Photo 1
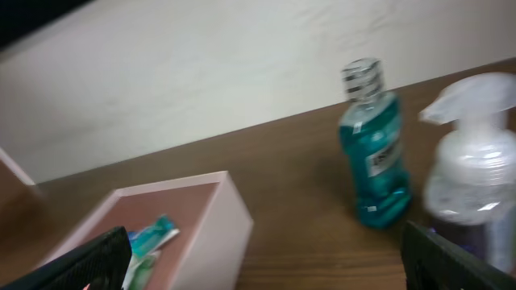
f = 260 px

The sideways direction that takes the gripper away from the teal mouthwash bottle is left.
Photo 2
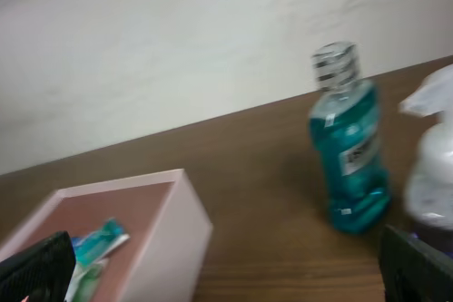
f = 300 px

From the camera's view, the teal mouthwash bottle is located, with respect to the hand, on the right.
